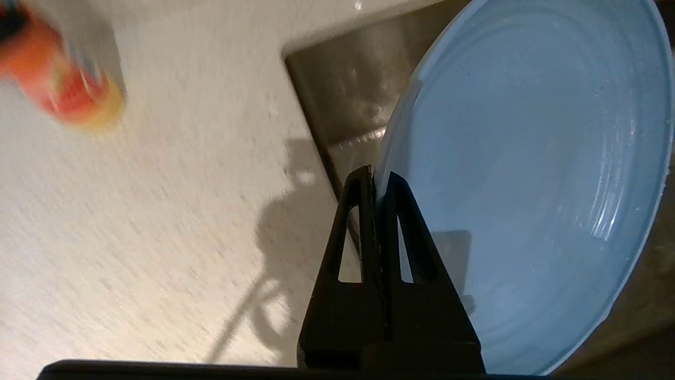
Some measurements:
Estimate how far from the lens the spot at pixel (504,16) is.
12.7 cm

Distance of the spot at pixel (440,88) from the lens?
12.8 cm

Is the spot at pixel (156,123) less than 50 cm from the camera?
yes

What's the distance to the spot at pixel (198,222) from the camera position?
26.2 cm

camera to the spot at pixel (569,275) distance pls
18.4 cm

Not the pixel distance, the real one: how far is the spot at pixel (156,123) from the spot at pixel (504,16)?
27.6 cm

